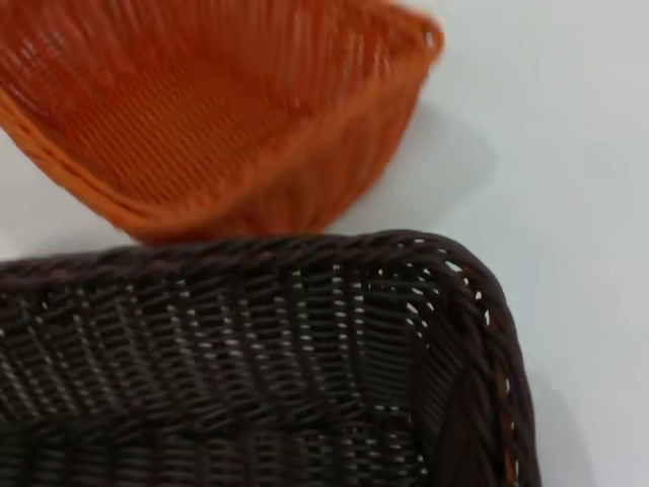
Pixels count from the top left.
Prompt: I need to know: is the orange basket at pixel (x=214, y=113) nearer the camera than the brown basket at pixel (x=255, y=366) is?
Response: Nope.

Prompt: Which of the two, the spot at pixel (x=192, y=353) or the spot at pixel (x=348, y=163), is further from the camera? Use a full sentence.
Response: Depth comparison of the spot at pixel (x=192, y=353) and the spot at pixel (x=348, y=163): the farther is the spot at pixel (x=348, y=163).

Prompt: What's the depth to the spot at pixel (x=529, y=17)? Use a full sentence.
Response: The distance between the lens and the spot at pixel (x=529, y=17) is 48.7 centimetres.

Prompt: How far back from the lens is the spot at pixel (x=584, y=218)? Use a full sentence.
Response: The spot at pixel (x=584, y=218) lies at roughly 35.5 centimetres from the camera.

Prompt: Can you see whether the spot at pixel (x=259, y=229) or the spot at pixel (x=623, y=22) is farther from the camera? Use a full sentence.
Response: Between the spot at pixel (x=259, y=229) and the spot at pixel (x=623, y=22), the object deeper in the scene is the spot at pixel (x=623, y=22).

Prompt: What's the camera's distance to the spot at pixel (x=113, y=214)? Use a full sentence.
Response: Looking through the camera, the spot at pixel (x=113, y=214) is about 27.1 centimetres away.

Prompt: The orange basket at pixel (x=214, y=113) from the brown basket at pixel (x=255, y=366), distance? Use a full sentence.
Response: Measured in 3D, the distance from the orange basket at pixel (x=214, y=113) to the brown basket at pixel (x=255, y=366) is 23.2 centimetres.

